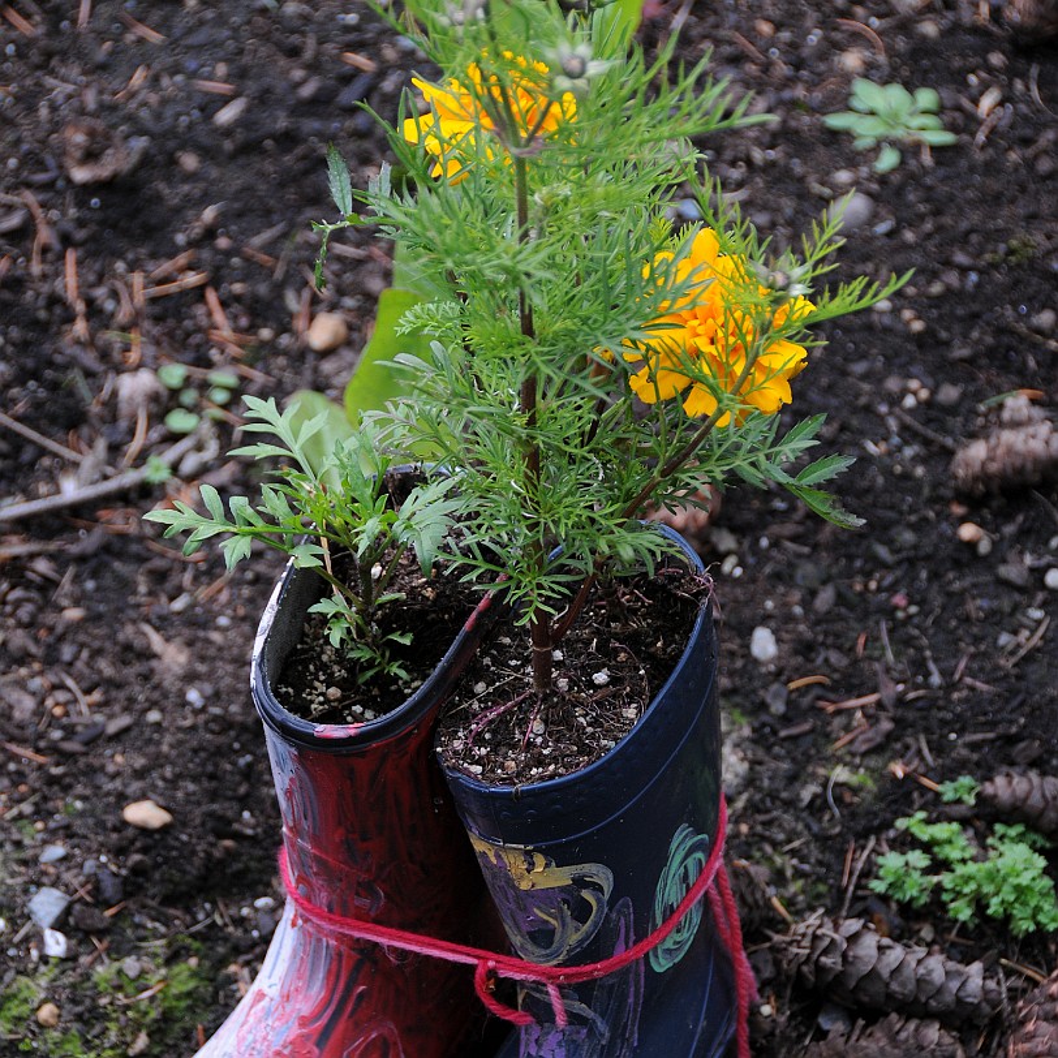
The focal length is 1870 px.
Check the length of the pine cone near (886, 973). Round it. Reply in plain English. -> It's 10 centimeters long.
I'd like the distance from the camera to the yellow flower near (715, 338). Round it. Reply in plain English. -> Approximately 58 centimeters.
3 centimeters: is the yellow flower near (715, 338) wider than that? -> yes
